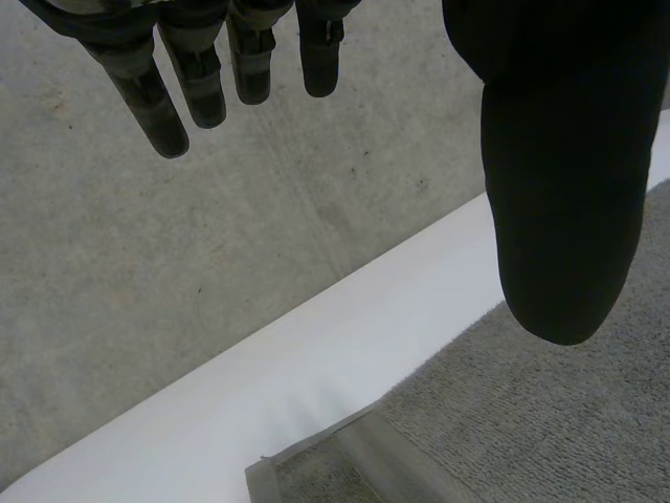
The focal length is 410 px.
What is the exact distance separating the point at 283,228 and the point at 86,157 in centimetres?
28.8

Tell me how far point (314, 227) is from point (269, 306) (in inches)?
5.75

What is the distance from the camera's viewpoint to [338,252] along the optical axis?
2.274 ft

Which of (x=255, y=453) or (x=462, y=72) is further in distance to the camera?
(x=462, y=72)

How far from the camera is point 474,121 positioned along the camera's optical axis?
782 mm

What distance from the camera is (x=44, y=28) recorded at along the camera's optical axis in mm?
522

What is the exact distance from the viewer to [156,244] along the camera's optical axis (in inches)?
23.13

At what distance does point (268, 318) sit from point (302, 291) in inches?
2.68

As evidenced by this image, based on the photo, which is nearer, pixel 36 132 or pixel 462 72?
pixel 36 132

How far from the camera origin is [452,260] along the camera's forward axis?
0.577m

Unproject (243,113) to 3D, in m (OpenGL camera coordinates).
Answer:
(-0.140, 0.214, -0.621)

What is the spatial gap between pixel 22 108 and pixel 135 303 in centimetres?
28.7

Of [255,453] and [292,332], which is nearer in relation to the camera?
[255,453]

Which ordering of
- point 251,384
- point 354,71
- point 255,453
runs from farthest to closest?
point 354,71 > point 251,384 > point 255,453

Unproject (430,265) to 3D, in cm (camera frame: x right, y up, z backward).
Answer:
(13.7, -1.5, -59.4)

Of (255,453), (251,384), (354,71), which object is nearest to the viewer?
(255,453)

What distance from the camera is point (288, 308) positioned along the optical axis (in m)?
0.663

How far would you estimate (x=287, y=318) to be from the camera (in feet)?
2.102

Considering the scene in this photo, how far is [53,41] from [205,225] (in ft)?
0.986

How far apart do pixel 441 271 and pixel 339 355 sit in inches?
7.46

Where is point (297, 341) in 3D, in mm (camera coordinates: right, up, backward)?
(-51, -115, -552)

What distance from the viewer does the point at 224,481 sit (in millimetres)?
344

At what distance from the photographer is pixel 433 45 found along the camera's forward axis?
73.8cm
